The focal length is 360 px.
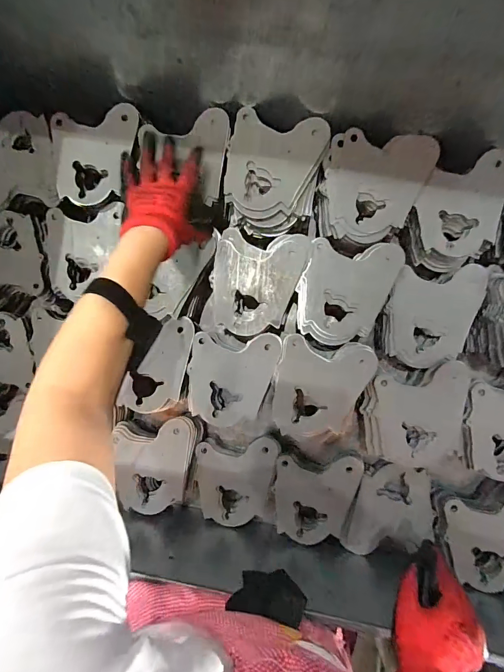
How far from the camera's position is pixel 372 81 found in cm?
43.0

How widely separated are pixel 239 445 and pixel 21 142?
611mm

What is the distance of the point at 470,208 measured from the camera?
52.3 cm

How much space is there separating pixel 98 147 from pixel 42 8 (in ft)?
0.51

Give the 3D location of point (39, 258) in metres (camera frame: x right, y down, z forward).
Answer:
(-0.337, -0.121, 0.553)

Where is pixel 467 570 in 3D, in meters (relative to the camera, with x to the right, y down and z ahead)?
(0.319, 0.349, 0.539)

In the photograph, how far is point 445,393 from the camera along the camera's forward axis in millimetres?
533

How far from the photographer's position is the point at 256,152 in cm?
51.1

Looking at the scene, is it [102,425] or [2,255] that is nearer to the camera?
[102,425]

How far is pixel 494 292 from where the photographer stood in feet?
1.72

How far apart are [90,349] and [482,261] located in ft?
1.91

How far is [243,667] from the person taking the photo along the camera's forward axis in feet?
0.70

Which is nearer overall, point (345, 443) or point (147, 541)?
point (147, 541)

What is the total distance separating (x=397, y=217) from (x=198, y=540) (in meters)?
0.57

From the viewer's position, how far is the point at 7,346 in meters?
0.59

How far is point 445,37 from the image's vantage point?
36.2 cm

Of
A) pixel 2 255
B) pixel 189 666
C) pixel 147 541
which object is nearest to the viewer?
pixel 189 666

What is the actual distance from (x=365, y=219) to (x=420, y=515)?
18.27 inches

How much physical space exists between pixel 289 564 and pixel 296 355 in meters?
0.34

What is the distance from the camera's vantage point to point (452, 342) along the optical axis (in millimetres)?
539

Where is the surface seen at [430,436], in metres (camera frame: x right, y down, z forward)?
(0.259, 0.148, 0.531)

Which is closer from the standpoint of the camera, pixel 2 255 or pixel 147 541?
pixel 147 541

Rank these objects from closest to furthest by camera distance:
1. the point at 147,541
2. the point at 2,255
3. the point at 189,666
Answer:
the point at 189,666, the point at 147,541, the point at 2,255
